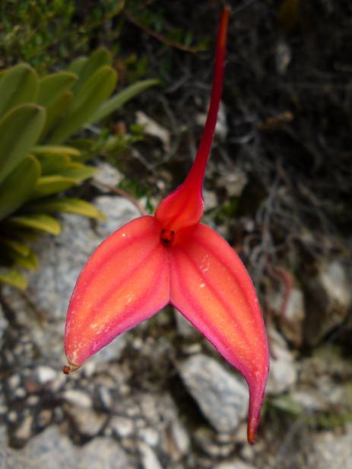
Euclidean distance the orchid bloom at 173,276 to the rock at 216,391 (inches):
6.2
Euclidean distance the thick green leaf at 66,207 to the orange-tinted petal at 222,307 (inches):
4.7
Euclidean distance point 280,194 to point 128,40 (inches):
5.1
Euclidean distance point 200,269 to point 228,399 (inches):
6.2
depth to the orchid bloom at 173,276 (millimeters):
243
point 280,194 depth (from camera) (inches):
18.1
